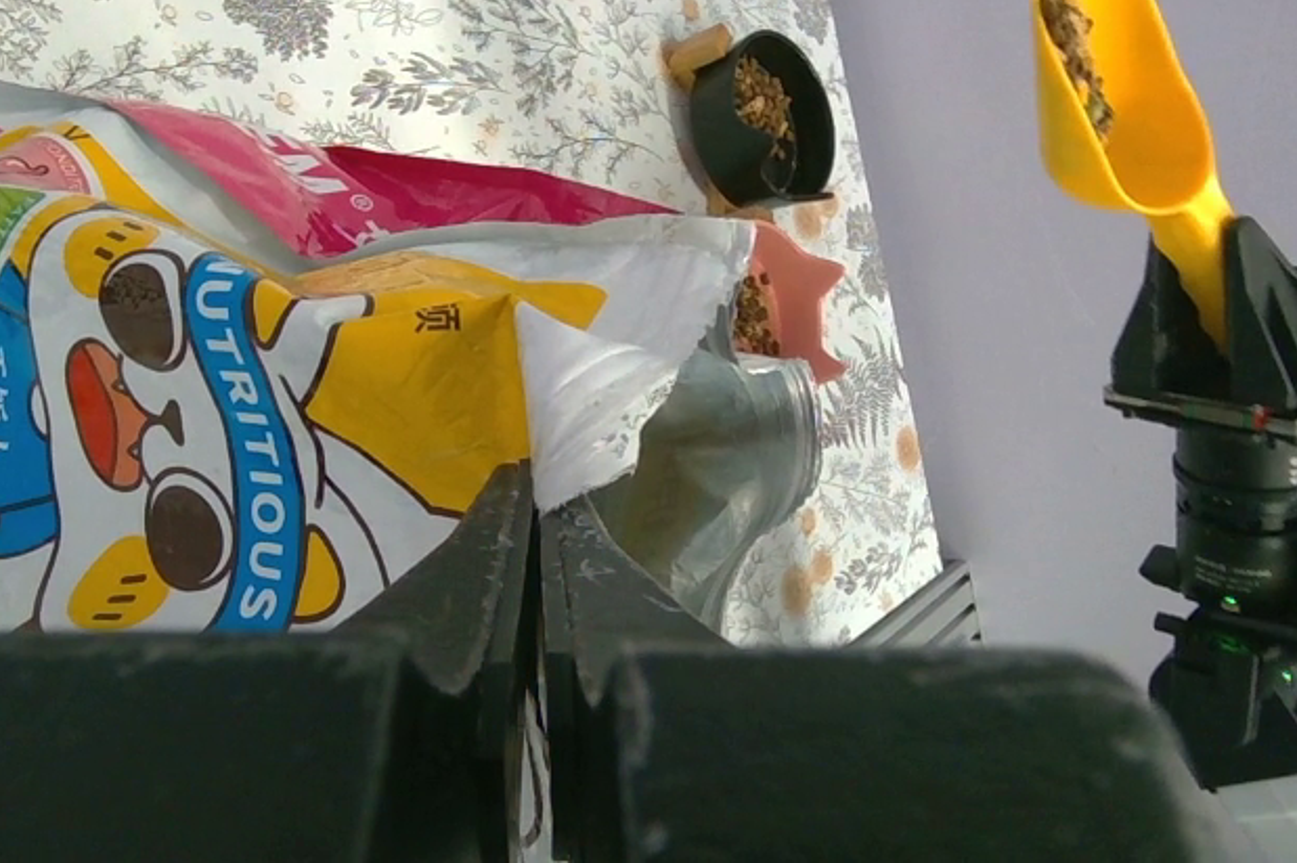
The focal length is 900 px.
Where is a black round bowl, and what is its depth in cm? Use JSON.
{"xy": [761, 181], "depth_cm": 64.2}
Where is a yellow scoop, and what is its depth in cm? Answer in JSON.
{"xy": [1145, 172], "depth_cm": 35.6}
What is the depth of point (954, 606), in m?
0.848
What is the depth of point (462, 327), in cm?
15.6
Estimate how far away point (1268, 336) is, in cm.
36.7
